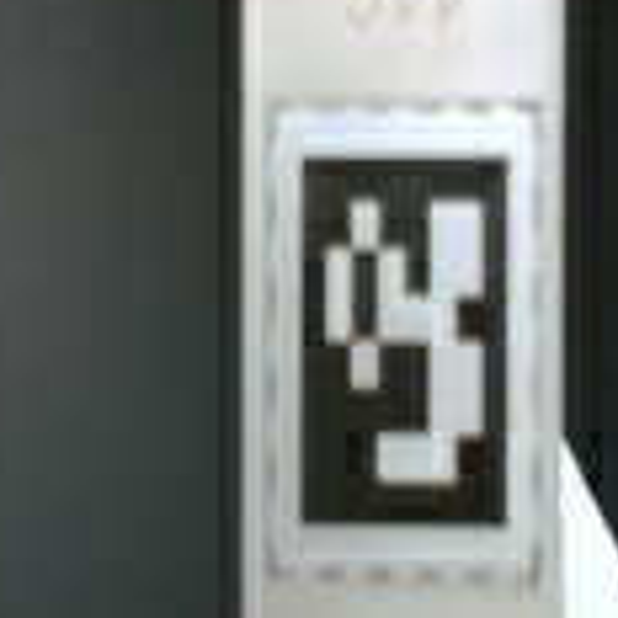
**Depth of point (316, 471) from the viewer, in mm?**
79 millimetres, roughly.

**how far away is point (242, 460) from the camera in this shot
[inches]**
Point (242, 460) sits about 8.0 inches away.

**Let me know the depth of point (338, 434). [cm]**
Depth: 7.9 centimetres.

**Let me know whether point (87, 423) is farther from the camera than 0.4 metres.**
Nope.

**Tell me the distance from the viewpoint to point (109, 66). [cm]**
That's 16.6 centimetres.

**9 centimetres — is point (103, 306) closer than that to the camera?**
Nope.

